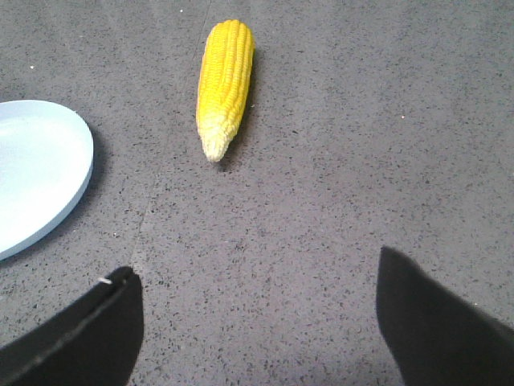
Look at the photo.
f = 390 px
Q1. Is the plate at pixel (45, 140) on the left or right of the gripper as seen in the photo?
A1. Left.

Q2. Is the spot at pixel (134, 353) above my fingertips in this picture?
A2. No.

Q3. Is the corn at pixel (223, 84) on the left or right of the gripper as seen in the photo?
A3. Left.

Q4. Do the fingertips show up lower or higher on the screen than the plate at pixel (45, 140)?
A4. Lower.

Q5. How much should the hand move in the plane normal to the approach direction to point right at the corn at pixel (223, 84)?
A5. Left by 1.3 in, then up by 1.1 in.

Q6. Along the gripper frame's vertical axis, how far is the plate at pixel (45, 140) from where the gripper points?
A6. Down by 1.0 in.

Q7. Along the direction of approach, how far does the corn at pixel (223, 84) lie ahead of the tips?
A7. 11.0 in.

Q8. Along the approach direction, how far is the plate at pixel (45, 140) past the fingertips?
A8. 11.0 in.

